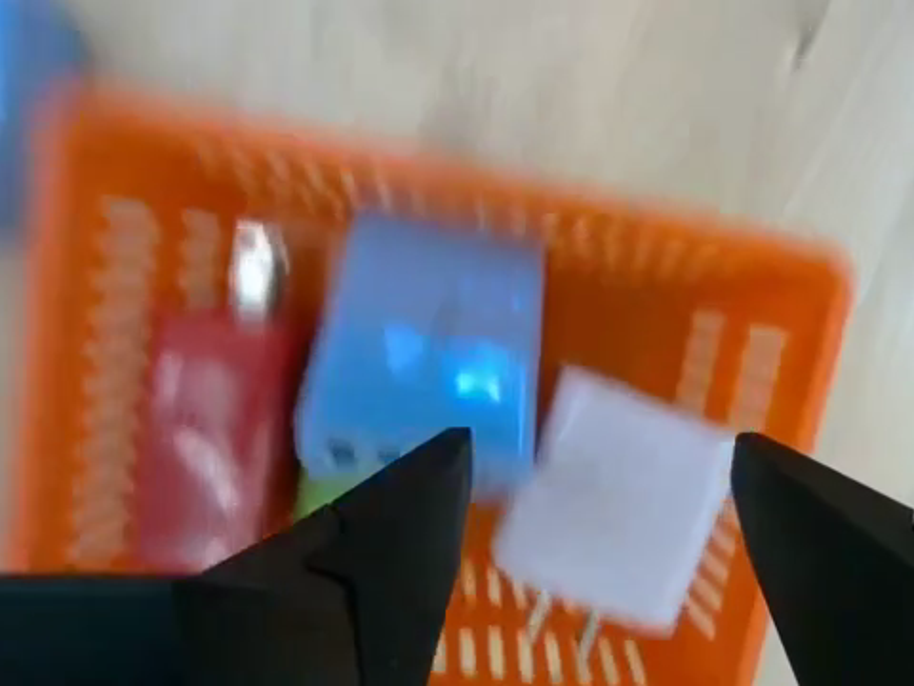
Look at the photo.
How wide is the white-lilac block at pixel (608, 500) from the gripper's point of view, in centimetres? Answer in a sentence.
The estimated width of the white-lilac block at pixel (608, 500) is 3.8 centimetres.
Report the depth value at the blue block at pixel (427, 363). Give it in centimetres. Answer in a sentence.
Looking through the camera, the blue block at pixel (427, 363) is about 11.9 centimetres away.
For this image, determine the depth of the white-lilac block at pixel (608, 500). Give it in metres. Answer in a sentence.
The camera is separated from the white-lilac block at pixel (608, 500) by 0.120 metres.
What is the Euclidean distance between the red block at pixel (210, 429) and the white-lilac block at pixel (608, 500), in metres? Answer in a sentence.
Between the red block at pixel (210, 429) and the white-lilac block at pixel (608, 500), the distance is 0.080 metres.
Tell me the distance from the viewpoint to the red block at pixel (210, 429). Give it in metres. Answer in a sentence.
Relative to the camera, the red block at pixel (210, 429) sits at a depth of 0.121 metres.
